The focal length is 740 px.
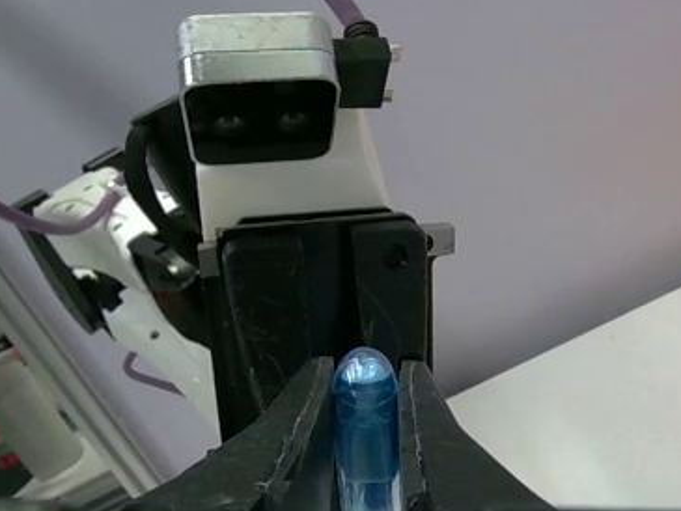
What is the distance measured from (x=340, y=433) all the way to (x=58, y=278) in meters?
0.469

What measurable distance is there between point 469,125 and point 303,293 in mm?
557

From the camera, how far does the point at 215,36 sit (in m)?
0.194

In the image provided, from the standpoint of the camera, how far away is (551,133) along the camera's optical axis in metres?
0.735

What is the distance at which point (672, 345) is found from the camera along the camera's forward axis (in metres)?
0.669

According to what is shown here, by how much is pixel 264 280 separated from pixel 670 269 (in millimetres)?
696

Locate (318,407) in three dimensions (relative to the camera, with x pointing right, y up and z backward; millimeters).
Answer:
(-3, -24, -116)

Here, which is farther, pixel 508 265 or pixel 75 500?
pixel 75 500

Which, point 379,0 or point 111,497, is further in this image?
point 111,497

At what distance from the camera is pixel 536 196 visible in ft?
2.475

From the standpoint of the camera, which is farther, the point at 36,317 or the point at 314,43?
the point at 36,317

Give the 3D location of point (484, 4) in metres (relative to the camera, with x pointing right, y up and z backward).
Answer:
(0.136, 0.237, -0.693)

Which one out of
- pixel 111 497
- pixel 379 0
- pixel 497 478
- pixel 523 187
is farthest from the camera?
pixel 111 497

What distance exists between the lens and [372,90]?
212 millimetres

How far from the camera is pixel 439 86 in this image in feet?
2.346

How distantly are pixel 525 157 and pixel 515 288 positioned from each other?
0.142m

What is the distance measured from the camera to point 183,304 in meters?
0.350

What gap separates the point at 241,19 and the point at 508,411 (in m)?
0.590

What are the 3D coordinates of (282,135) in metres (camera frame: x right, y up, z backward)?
(-0.016, 0.034, -0.212)

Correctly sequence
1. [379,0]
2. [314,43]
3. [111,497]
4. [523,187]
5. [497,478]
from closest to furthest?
1. [497,478]
2. [314,43]
3. [379,0]
4. [523,187]
5. [111,497]

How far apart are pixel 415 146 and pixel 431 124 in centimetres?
2.7

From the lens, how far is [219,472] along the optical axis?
0.089 m

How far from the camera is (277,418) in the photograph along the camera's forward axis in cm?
11.0
